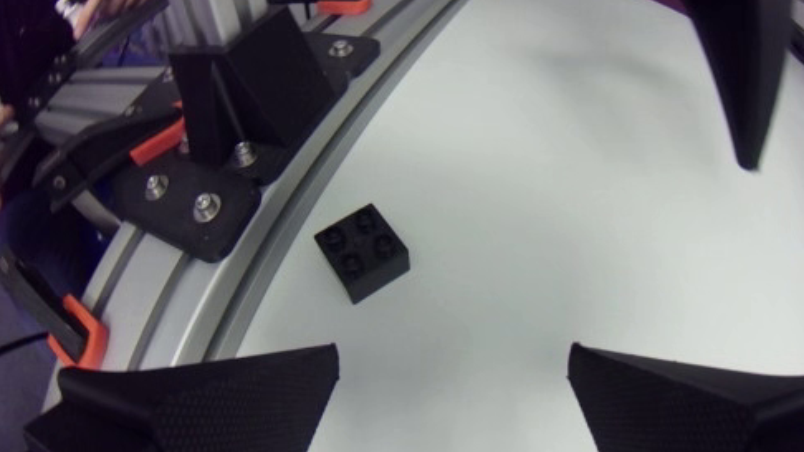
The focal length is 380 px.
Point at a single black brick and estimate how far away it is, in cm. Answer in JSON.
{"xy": [363, 249], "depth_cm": 16.1}
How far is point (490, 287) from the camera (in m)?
0.18
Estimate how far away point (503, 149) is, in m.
0.22
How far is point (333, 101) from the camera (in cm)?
17.0
